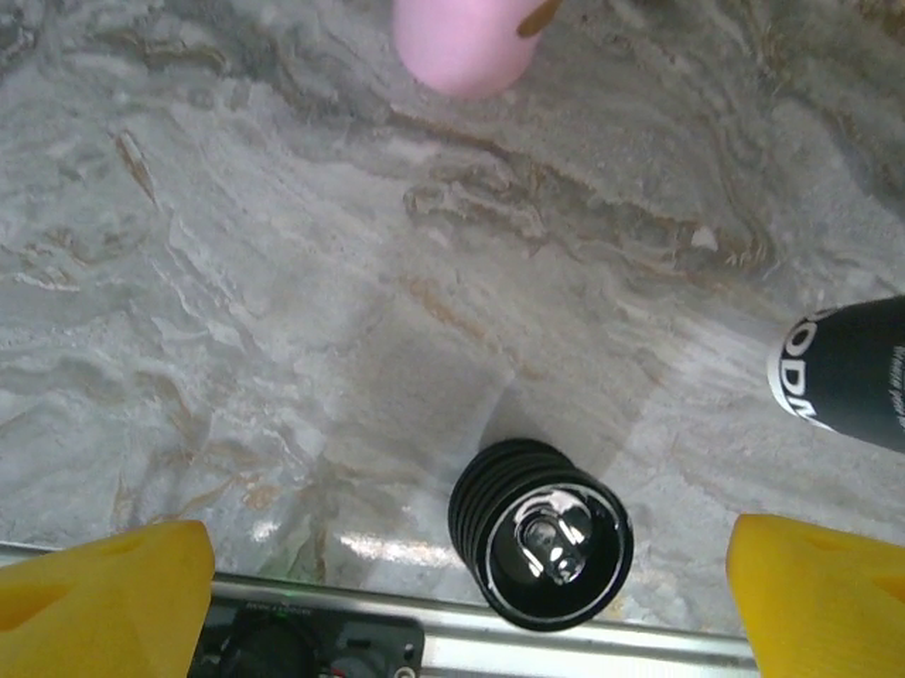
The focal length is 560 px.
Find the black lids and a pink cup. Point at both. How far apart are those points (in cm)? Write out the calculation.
Black lids: at (540, 531), depth ~ 31.4 cm
Pink cup: at (467, 43), depth ~ 32.9 cm
Offset in the image plane ~ 28.9 cm
Depth offset = 32.9 - 31.4 = 1.5 cm
Distance = sqrt(offset in the image plane**2 + depth offset**2) = sqrt(28.9**2 + 1.5**2) = 28.9 cm
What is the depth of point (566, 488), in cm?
30.2
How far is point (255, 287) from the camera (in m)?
0.380
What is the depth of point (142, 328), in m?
0.371
